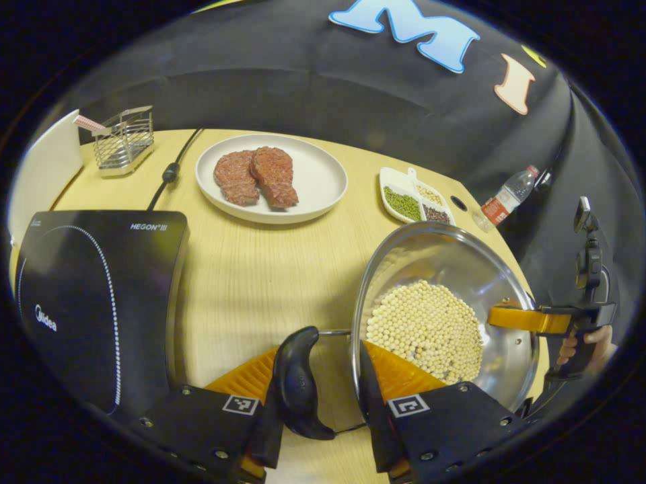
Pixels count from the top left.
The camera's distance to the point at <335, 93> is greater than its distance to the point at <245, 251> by 15.9 cm.
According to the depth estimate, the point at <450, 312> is 21.4 cm from the camera.
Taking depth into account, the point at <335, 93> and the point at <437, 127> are 29.9 cm apart.
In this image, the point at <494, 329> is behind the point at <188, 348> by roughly 7.0 cm.
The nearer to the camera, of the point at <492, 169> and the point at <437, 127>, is the point at <437, 127>.
